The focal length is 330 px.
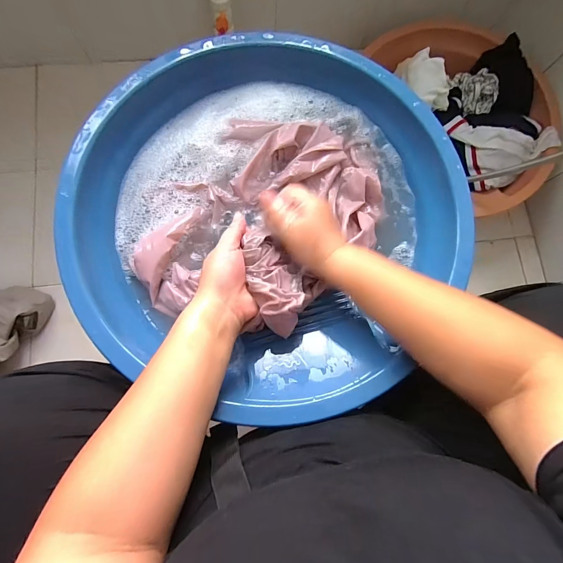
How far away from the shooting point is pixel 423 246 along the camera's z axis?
445 mm

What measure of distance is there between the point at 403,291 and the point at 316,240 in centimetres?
10.0

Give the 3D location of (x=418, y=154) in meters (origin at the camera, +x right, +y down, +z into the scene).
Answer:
(0.188, -0.174, 0.449)

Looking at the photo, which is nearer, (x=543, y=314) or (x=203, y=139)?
(x=543, y=314)

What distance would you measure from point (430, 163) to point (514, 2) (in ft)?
2.756

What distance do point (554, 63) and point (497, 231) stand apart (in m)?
0.404

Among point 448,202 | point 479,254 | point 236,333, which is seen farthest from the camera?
point 479,254

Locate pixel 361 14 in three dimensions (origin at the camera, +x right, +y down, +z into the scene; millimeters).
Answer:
(223, -740, 907)

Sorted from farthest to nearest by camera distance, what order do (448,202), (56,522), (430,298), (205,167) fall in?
(205,167)
(448,202)
(430,298)
(56,522)

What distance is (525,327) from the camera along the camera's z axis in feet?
0.890

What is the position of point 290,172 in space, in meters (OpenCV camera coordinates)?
(0.013, -0.154, 0.462)

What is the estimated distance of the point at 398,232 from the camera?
0.473m

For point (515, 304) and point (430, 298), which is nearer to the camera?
point (430, 298)

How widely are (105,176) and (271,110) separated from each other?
24.7cm

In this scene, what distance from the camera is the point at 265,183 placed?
0.479 m

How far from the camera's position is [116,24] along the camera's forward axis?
2.581ft

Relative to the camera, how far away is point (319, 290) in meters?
0.402

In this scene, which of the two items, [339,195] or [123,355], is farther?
[339,195]

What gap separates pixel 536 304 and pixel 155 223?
478 mm

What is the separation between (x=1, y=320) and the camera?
0.685 meters

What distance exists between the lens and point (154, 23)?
0.806 m

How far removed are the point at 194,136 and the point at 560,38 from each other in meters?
0.888

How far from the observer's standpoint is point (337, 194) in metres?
0.478
